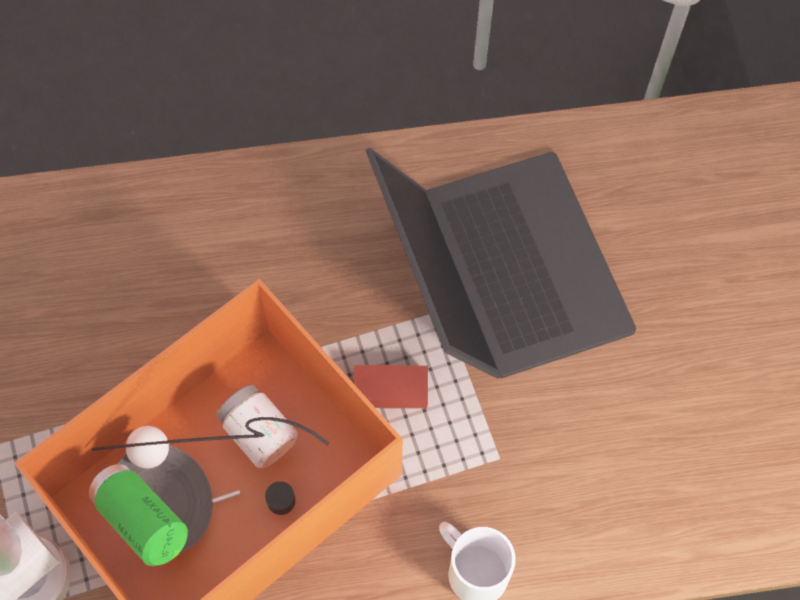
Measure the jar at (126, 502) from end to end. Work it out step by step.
Actual span ≈ 14.6 cm
Opposite edges: (99, 474), (175, 555)
Apparent span = √((175 - 99)² + (555 - 474)²) = 111 px
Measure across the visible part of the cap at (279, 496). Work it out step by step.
Actual span ≈ 4.6 cm
Opposite edges: (275, 482), (285, 513)
Apparent span = √((285 - 275)² + (513 - 482)²) = 33 px
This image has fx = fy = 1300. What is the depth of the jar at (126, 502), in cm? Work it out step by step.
Distance = focal length · actual span / apparent span = 1300 · 14.6 / 111 = 171.0 cm
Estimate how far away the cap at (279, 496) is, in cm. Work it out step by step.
Distance = focal length · actual span / apparent span = 1300 · 4.6 / 33 = 181.2 cm
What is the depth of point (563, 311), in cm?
192.6
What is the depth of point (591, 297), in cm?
193.7
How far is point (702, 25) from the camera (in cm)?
268.8
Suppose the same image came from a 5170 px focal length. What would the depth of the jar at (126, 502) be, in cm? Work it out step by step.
Distance = focal length · actual span / apparent span = 5170 · 14.6 / 111 = 680.0 cm
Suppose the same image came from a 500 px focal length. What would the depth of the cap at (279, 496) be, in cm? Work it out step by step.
Distance = focal length · actual span / apparent span = 500 · 4.6 / 33 = 69.7 cm
